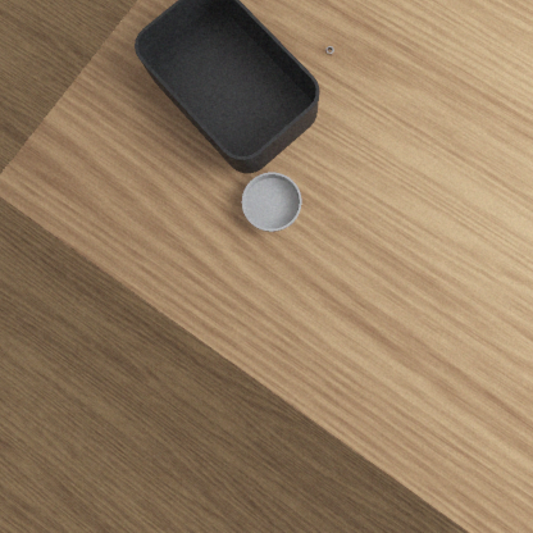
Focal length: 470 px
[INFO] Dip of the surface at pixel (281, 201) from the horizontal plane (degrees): 0 deg
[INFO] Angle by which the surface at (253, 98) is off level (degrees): 0 deg
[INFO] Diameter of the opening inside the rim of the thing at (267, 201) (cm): 6.5 centimetres
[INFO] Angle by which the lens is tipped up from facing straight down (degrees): 5 deg
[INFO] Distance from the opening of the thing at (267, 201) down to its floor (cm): 1.4 centimetres
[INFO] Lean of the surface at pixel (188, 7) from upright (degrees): 0 deg
